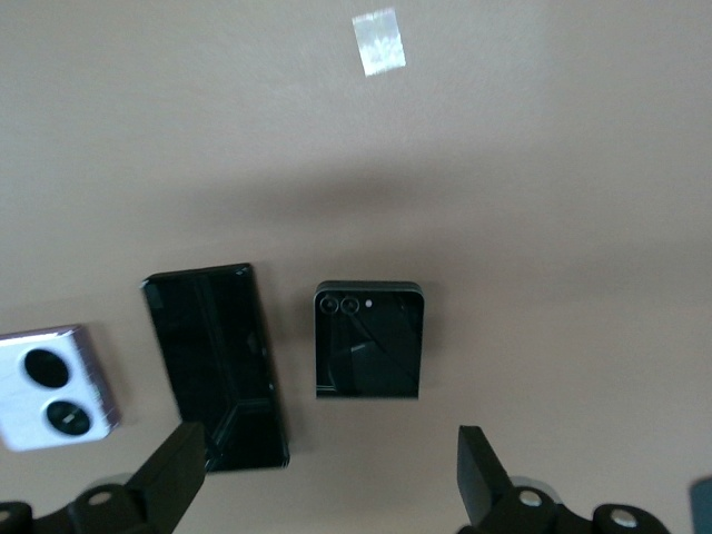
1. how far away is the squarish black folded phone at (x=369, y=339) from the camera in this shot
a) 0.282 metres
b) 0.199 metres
a
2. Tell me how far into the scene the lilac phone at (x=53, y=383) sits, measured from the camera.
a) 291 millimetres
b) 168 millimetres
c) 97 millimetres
a
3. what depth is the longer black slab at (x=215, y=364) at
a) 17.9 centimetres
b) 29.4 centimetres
b
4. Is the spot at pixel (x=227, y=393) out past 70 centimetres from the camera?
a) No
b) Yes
a
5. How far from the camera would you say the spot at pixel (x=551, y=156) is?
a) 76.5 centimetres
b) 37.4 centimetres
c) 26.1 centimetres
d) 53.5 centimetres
c
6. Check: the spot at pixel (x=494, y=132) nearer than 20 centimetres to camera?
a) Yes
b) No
b
